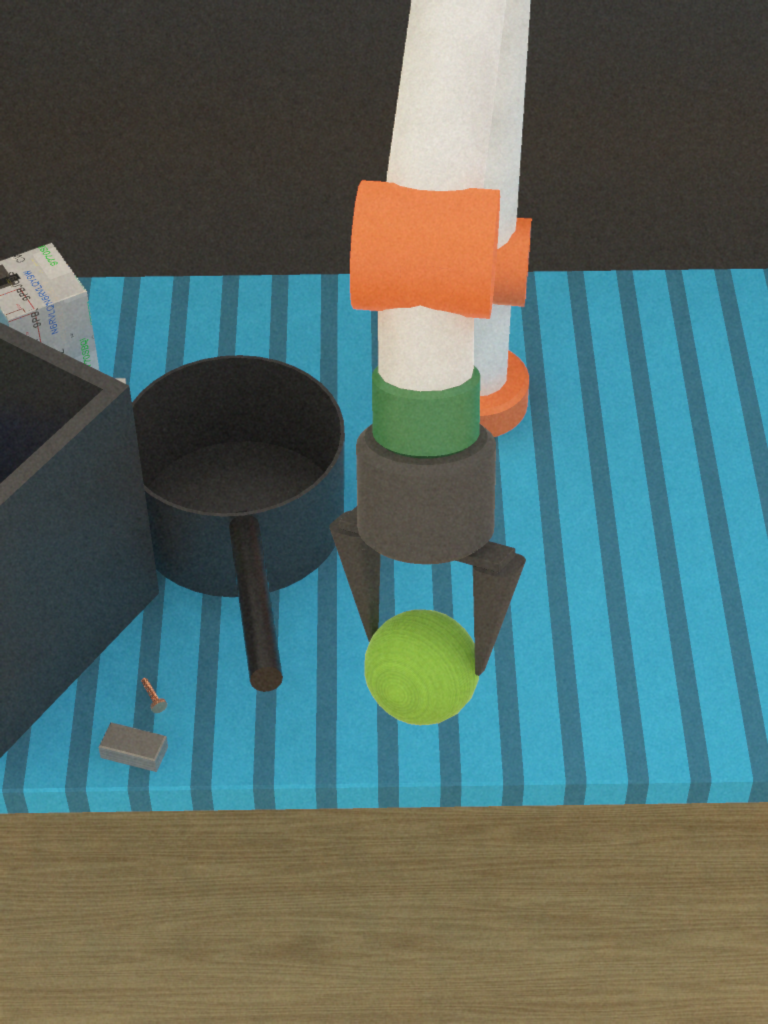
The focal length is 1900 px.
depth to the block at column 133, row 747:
1.34 m.
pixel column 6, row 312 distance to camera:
1.52 m.
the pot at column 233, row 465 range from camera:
1.53 m.
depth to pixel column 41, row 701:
1.36 m.
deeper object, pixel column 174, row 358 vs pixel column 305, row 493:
Pixel column 174, row 358.
